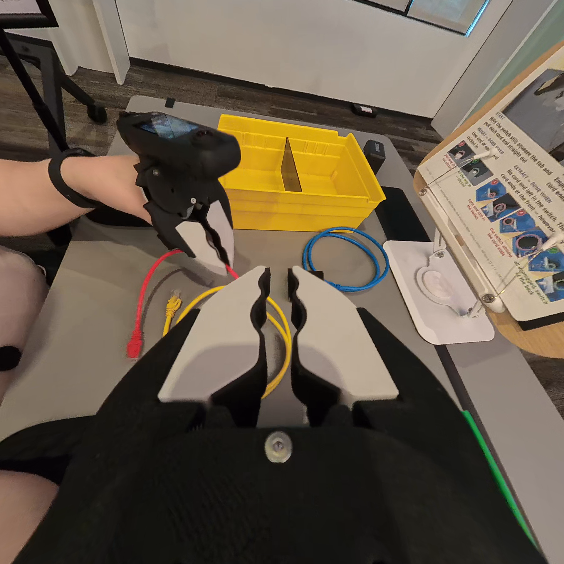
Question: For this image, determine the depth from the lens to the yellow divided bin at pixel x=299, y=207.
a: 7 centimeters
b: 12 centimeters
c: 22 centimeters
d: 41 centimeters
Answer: d

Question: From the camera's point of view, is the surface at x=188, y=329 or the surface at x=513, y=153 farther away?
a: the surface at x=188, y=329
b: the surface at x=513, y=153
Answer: b

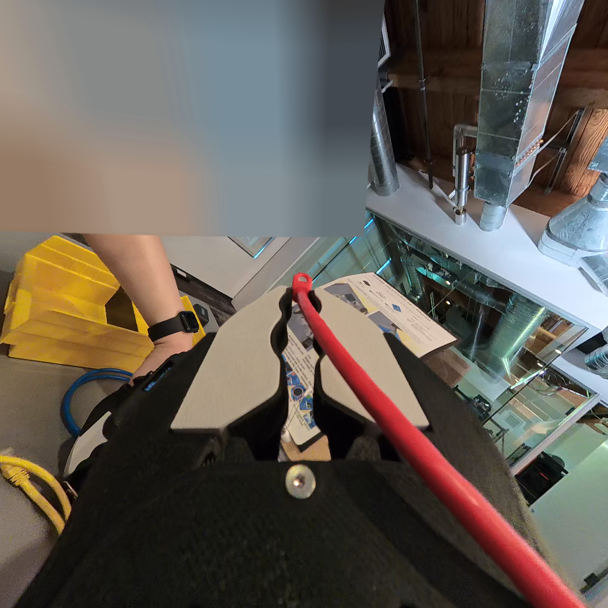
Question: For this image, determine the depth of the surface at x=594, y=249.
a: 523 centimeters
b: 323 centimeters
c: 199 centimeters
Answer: c

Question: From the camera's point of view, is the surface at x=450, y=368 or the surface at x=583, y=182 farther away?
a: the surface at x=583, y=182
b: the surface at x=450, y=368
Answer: b

